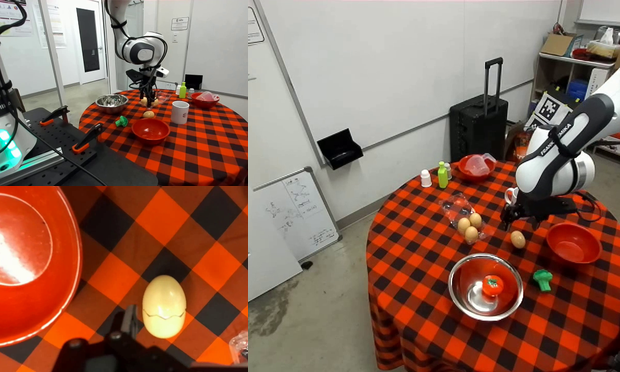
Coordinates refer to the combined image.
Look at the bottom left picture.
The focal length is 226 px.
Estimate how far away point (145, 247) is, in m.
0.232
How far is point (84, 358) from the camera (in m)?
0.098
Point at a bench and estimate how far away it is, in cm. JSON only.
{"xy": [163, 216], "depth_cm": 22.5}
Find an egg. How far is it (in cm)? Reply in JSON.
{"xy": [164, 307], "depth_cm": 20.1}
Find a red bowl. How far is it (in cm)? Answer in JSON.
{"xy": [65, 253], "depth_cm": 20.1}
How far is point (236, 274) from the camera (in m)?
0.252
